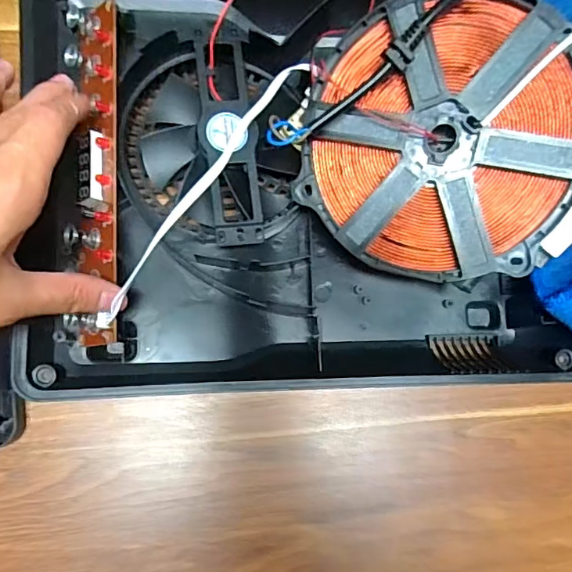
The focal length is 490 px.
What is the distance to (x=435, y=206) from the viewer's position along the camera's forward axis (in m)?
0.301

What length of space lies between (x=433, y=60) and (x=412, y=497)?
0.901 ft

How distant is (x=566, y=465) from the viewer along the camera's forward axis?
33.8 centimetres

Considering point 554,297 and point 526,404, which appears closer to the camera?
point 554,297

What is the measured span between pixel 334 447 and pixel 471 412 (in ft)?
0.327

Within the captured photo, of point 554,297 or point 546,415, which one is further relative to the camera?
point 546,415

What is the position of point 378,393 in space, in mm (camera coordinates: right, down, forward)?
(64, 76, 335)

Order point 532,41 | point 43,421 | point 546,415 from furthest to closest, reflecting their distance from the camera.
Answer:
1. point 546,415
2. point 43,421
3. point 532,41

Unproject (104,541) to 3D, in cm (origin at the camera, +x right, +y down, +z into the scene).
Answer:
(-11.6, 16.4, 29.8)

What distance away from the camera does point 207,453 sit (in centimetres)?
31.5

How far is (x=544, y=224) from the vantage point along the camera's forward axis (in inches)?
11.39

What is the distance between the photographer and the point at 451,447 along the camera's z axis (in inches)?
13.08

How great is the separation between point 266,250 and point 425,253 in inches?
4.03

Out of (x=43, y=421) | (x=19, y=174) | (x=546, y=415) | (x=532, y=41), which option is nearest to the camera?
(x=19, y=174)

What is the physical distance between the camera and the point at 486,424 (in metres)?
0.335

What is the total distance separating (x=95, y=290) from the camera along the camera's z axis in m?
0.256

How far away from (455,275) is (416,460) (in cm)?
13.2

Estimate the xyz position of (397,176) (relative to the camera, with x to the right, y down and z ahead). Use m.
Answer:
(0.067, -0.065, 0.298)

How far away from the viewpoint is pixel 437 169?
29.4 centimetres

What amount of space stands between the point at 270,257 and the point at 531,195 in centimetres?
16.3

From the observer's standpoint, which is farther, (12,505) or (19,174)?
(12,505)

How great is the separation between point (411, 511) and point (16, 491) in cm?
26.2

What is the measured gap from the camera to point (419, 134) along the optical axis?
29.4 centimetres
